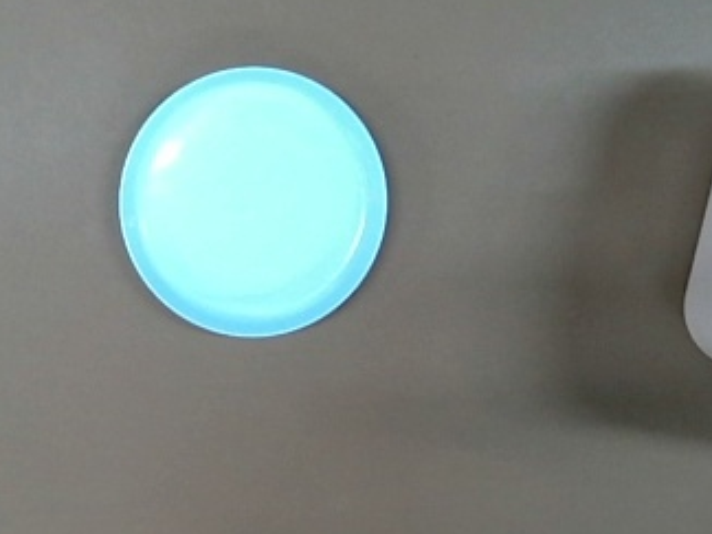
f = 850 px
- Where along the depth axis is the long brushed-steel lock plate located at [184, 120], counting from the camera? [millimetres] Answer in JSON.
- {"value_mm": null}
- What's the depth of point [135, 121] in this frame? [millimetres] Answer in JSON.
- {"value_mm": 596}
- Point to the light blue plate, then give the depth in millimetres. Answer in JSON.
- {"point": [256, 201], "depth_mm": 602}
